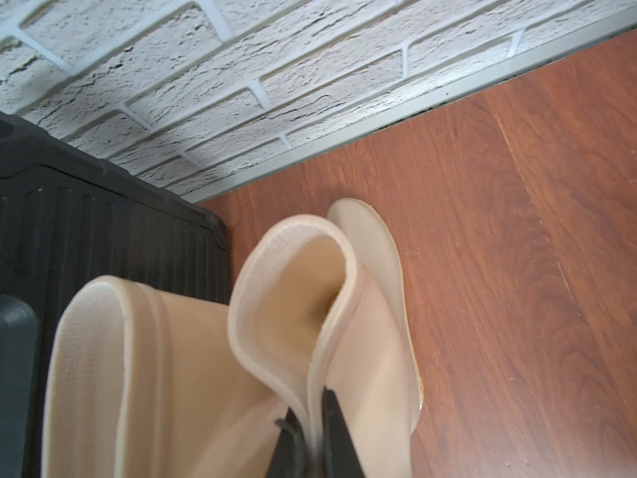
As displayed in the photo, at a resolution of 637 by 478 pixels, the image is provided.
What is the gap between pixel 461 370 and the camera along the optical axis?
0.955 feet

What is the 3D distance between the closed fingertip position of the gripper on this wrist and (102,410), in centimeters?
9.6

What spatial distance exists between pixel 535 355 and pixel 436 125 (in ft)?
0.903

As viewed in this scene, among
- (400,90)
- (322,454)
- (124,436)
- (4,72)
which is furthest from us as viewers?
(400,90)

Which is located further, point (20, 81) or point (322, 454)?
point (20, 81)

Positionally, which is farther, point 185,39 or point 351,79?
point 351,79

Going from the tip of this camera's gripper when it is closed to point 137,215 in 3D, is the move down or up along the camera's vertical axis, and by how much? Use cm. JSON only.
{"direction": "up", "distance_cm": 7.4}

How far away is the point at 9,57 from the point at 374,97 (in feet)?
1.242

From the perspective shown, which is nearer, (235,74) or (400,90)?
(235,74)

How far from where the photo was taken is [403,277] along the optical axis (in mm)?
330

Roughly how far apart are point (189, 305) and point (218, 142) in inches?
12.35

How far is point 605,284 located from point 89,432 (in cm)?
41.9

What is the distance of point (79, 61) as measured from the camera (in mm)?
256

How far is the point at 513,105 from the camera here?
336 millimetres

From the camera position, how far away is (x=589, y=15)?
1.068 ft

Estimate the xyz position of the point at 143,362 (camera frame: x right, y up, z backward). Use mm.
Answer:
(-66, -44, -99)

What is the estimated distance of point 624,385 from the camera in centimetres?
25.0

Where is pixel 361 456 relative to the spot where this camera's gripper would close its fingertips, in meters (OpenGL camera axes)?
(0.020, -0.037, -0.022)

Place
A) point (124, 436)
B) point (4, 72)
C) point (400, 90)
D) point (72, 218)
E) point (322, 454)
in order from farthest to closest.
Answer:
point (400, 90) → point (4, 72) → point (72, 218) → point (124, 436) → point (322, 454)

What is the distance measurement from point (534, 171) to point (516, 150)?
1.19 inches

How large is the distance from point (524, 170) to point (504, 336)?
7.09 inches

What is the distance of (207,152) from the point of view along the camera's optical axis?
40.7 centimetres

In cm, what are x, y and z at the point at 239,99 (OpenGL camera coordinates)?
(-9.8, 16.0, -33.3)

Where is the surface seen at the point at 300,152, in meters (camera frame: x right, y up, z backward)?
(-0.028, 0.126, -0.425)

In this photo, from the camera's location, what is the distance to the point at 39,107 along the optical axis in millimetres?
287

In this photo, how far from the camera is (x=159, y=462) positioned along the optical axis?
3.85 inches

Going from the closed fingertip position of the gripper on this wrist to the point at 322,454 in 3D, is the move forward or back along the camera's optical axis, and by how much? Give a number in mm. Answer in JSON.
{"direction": "back", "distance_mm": 26}
